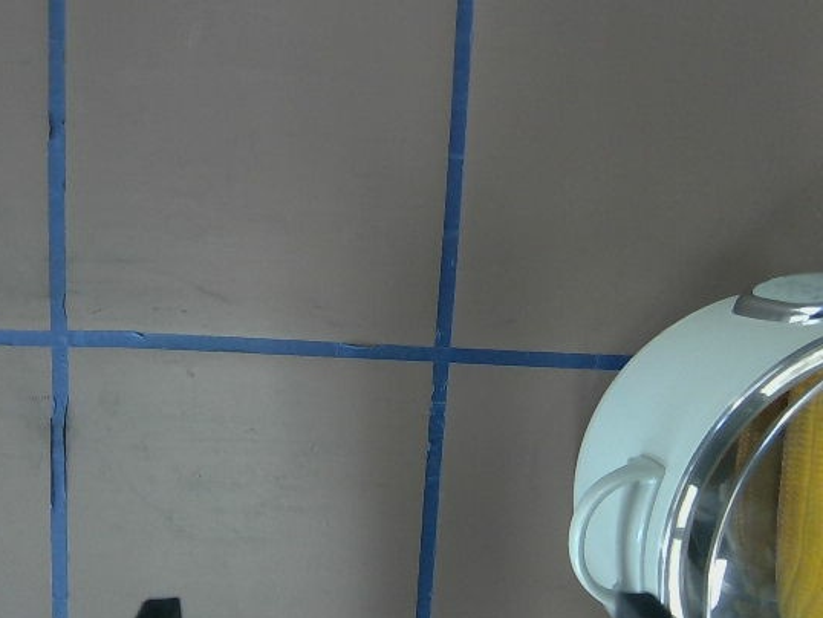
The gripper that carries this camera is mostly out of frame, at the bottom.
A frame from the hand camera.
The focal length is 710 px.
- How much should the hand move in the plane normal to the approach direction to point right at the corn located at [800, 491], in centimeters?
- It's 24.3 cm to the right and 4.1 cm down.
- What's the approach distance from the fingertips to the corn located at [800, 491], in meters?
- That'd be 0.225 m.
